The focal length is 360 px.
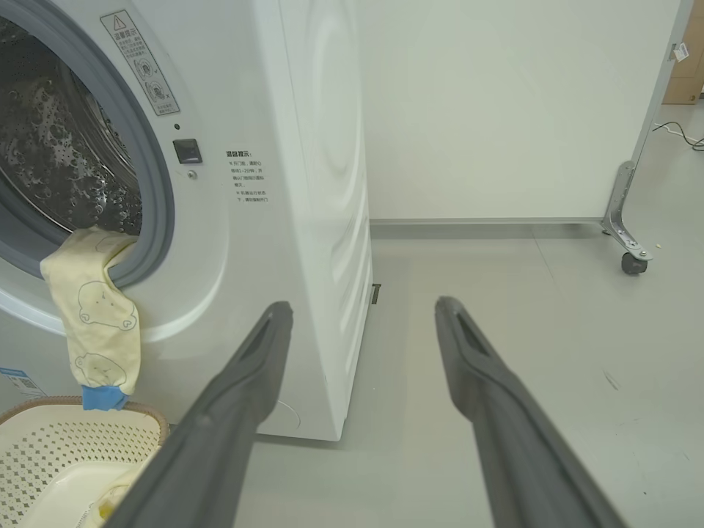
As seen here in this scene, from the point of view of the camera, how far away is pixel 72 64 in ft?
0.948

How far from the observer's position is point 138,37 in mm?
273

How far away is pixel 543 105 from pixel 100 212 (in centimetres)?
88.5

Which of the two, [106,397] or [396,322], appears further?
[396,322]

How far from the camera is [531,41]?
0.733 meters

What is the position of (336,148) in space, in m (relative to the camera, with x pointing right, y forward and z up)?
(-0.019, 0.454, 0.143)

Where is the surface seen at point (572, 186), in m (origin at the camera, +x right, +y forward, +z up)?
(0.556, 0.893, 0.195)

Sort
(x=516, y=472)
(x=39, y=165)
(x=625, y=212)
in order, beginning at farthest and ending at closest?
(x=625, y=212)
(x=39, y=165)
(x=516, y=472)

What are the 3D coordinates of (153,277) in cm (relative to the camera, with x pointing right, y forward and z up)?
(-22.5, 42.3, -1.6)

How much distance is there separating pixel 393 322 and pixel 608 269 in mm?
547

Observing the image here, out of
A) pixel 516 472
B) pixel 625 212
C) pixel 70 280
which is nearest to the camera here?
pixel 516 472

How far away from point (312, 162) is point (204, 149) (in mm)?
99

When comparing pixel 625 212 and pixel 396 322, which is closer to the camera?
pixel 396 322

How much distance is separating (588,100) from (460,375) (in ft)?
3.091

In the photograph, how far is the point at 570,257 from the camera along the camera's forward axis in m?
0.905

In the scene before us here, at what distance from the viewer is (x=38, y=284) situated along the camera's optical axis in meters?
0.466

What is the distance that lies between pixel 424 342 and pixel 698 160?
1.488m

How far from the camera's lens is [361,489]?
500 millimetres

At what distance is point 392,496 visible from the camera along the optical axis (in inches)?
19.17

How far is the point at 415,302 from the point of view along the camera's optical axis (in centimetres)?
81.7

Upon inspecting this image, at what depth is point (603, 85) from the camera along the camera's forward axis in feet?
2.491

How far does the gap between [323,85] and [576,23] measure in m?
0.654

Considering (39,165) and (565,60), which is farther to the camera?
(565,60)
